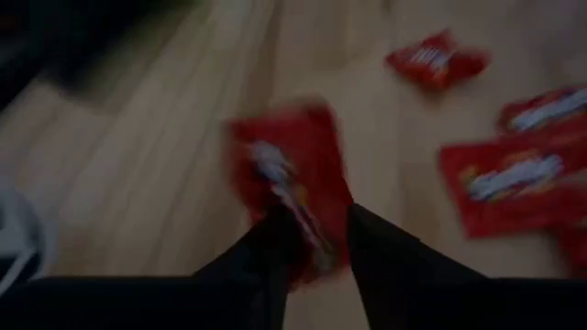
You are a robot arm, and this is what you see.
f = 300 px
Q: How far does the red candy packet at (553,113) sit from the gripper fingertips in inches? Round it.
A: 9
